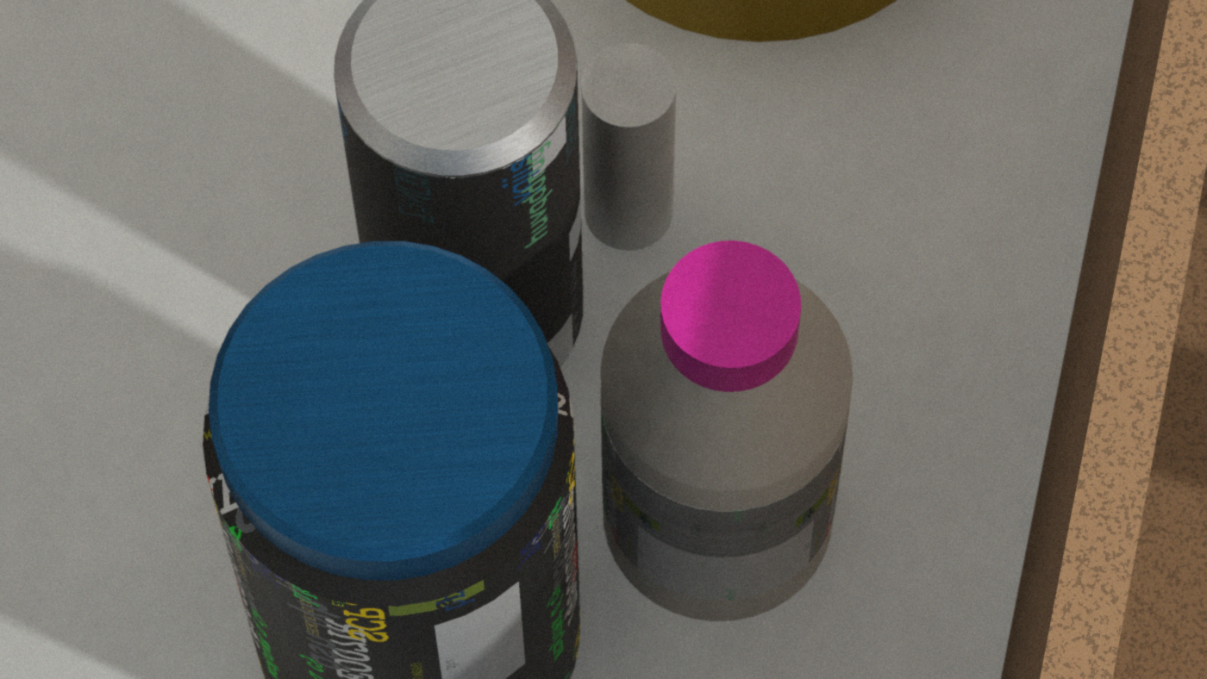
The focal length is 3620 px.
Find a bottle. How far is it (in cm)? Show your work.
Location: (722, 433)
Endpoints: (601, 430), (846, 430)
Span in pixels = 846 − 601 = 245 px
Real span ≈ 5.5 cm
Distance from the camera = focal length × real span ÷ span in pixels = 3620 × 5.5 ÷ 245 = 81.3 cm
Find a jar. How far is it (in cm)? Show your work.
Location: (397, 472)
Endpoints: (204, 460), (574, 460)
Span in pixels = 574 − 204 = 370 px
Real span ≈ 7.7 cm
Distance from the camera = focal length × real span ÷ span in pixels = 3620 × 7.7 ÷ 370 = 75.3 cm
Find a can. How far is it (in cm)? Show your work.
Location: (470, 141)
Endpoints: (351, 186), (579, 180)
Span in pixels = √((579 − 351)² + (186 − 180)²) = 228 px
Real span ≈ 5.2 cm
Distance from the camera = focal length × real span ÷ span in pixels = 3620 × 5.2 ÷ 228 = 82.6 cm
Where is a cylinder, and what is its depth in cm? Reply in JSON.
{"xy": [628, 145], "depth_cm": 86.0}
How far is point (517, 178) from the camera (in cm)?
78.7
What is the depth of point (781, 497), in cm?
80.6
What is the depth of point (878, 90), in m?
0.932
